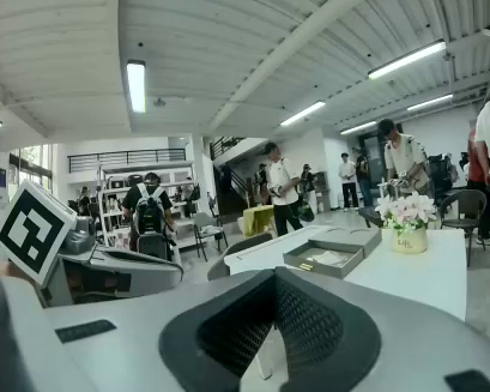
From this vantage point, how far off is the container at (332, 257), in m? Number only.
0.6

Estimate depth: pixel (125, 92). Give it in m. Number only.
2.3

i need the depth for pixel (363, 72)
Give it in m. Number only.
2.4

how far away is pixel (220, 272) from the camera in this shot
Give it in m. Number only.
0.9

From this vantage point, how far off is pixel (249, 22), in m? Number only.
1.5

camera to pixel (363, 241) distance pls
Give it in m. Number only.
0.5

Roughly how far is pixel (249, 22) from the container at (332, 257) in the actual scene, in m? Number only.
2.3

